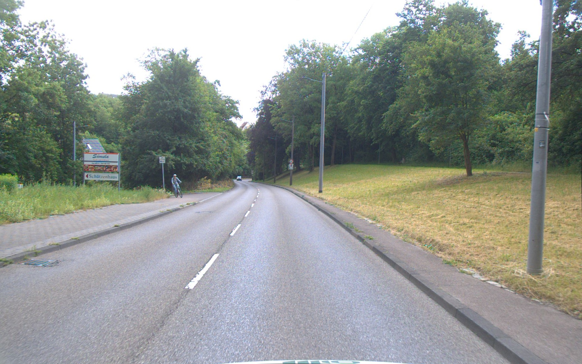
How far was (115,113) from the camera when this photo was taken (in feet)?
213

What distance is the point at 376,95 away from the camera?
66882mm

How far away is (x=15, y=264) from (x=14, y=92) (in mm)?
44093

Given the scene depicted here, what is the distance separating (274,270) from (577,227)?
23.3ft

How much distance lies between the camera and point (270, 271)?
817 cm

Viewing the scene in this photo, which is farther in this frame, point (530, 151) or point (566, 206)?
point (530, 151)

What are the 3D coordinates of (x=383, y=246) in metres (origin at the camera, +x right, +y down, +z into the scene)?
(1.86, 1.36, 10.43)

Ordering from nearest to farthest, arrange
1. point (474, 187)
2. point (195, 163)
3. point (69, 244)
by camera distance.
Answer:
point (69, 244)
point (474, 187)
point (195, 163)

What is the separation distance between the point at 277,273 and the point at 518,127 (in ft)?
115

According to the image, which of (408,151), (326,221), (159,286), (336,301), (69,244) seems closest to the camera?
(336,301)

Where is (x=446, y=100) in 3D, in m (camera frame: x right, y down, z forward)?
(8.92, -4.45, 29.03)

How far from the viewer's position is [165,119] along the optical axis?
43815 millimetres

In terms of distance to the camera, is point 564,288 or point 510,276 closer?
point 564,288

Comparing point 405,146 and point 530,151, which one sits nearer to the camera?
point 530,151

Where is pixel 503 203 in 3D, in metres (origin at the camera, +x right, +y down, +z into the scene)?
(6.79, 0.78, 15.98)

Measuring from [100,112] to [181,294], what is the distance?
203 feet

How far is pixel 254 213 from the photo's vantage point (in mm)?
20655

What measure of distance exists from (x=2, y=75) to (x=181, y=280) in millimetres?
50006

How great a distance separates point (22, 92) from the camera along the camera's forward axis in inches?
1817

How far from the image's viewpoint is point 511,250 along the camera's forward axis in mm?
8705

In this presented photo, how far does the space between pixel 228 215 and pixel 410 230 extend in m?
9.24

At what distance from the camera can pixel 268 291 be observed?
22.1ft

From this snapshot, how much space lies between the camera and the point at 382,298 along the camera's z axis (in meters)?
6.44
